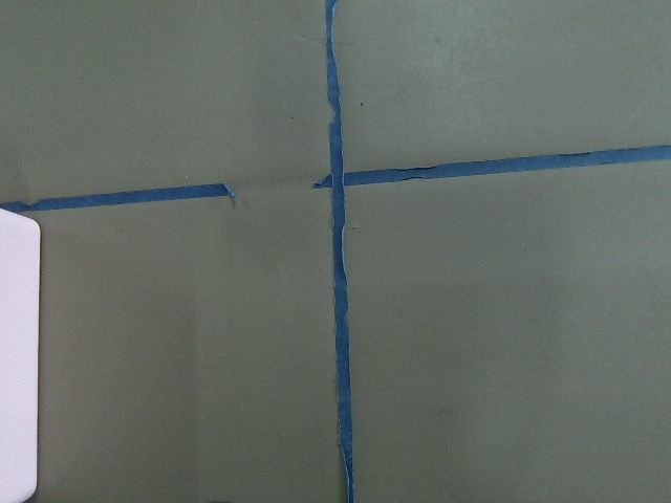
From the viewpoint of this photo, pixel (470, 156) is 35 cm away.
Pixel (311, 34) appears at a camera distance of 38 cm.
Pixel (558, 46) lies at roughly 35 cm from the camera.
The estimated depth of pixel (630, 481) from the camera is 32 cm.
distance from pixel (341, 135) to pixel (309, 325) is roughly 15 cm
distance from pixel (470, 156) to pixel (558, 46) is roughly 10 cm
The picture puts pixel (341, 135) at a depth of 37 cm.
